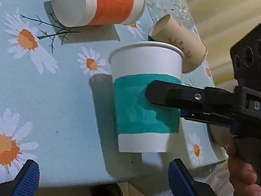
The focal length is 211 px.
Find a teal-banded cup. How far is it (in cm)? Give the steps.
Location: (146, 102)
Endpoints: (146, 41), (146, 152)
Size in the image = 152 - 41 = 111 px
True size: about 8.9 cm
Distance from the camera = focal length * true size / size in the image = 211 * 8.9 / 111 = 16.9 cm
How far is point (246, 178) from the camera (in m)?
0.16
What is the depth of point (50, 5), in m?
0.21
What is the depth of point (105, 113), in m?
0.21
